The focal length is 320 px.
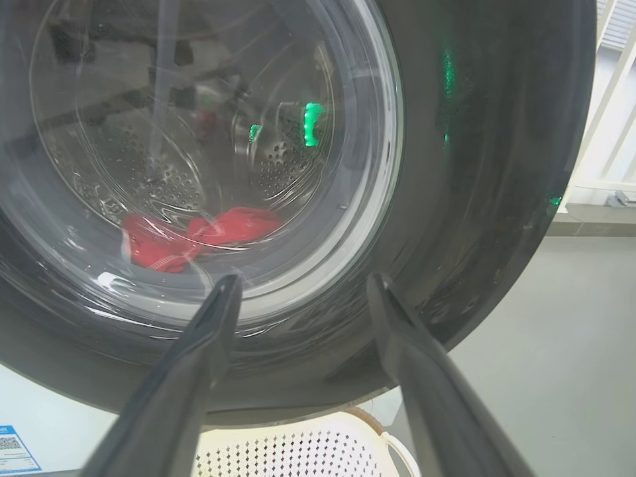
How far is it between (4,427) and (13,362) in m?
0.18

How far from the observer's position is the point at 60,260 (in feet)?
0.91

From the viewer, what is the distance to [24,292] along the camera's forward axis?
0.829 feet

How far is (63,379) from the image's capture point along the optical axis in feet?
0.89

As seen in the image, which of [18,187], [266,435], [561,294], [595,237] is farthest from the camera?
[595,237]

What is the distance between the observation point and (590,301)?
3.376 ft

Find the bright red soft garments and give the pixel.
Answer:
(198,234)

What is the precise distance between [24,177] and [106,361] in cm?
17.6

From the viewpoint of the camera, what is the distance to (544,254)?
1.30 m

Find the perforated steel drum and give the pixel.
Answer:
(146, 172)

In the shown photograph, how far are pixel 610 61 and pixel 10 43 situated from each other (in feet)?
6.21

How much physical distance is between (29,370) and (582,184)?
2034mm

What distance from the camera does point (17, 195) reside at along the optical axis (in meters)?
0.25

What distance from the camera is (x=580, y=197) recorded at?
1634mm

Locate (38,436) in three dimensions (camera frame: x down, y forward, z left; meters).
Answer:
(0.244, 0.355, 0.346)

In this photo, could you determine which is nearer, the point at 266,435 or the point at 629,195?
the point at 266,435

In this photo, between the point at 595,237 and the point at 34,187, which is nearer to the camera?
the point at 34,187

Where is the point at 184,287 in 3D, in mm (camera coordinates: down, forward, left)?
(51, 322, 136)

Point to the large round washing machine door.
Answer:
(476, 199)

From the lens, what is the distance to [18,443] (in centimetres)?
35.3
